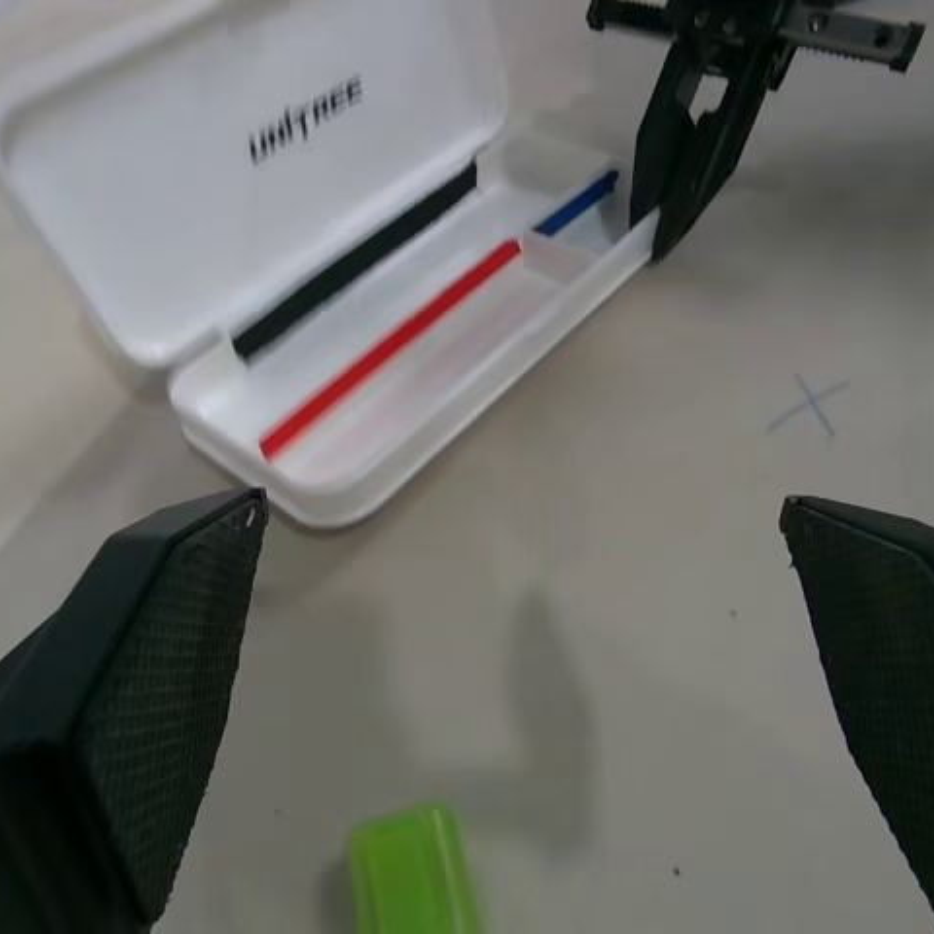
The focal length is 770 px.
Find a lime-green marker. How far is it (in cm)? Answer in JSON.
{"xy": [405, 857], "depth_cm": 15.8}
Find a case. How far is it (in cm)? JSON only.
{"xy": [285, 290], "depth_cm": 27.2}
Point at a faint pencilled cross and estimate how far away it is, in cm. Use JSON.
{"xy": [812, 403], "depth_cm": 21.9}
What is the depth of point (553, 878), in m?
0.157
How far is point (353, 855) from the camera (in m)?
0.162
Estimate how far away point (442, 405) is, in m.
0.226
